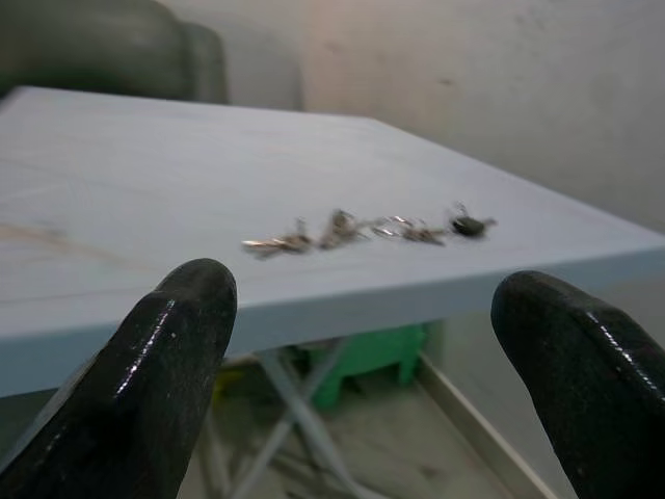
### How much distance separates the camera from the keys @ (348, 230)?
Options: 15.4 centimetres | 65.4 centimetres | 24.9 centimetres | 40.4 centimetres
40.4 centimetres

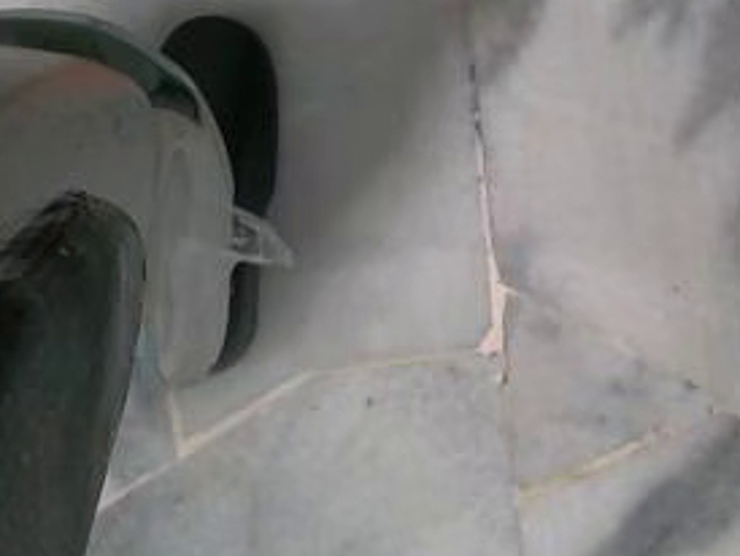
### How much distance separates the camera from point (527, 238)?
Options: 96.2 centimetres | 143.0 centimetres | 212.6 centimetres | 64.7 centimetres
64.7 centimetres

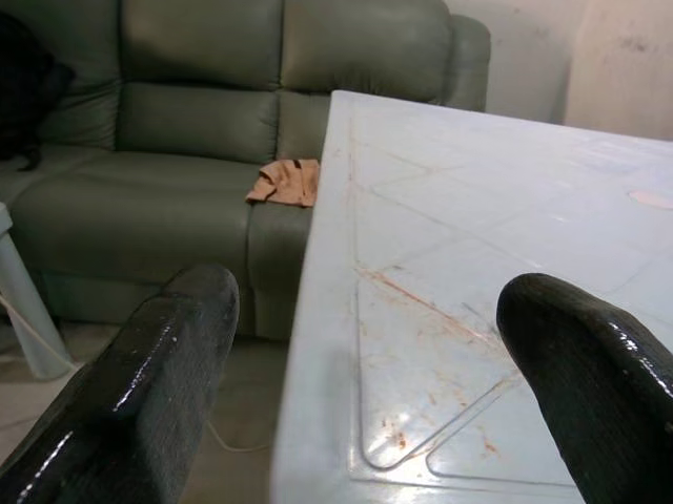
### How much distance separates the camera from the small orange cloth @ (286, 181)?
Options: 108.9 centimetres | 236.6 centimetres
108.9 centimetres

